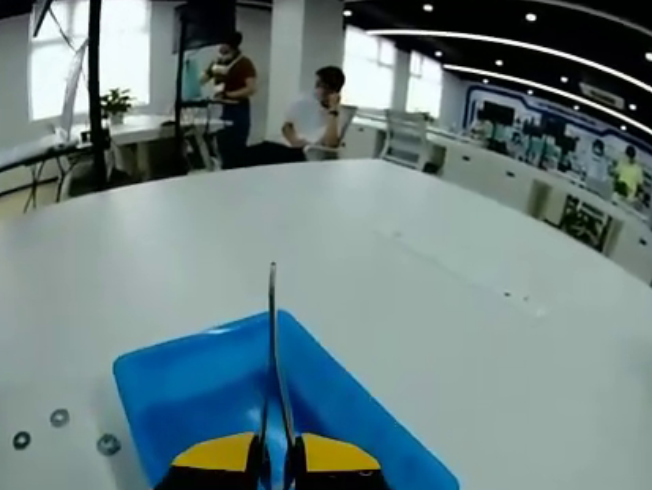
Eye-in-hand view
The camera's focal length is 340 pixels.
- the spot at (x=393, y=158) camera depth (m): 3.00
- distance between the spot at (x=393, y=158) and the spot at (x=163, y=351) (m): 3.05
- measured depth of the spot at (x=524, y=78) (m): 5.04
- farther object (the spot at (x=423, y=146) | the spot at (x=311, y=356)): spot at (x=423, y=146)
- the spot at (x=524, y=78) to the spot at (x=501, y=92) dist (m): 0.64
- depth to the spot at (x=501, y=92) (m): 5.55
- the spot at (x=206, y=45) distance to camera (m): 1.52
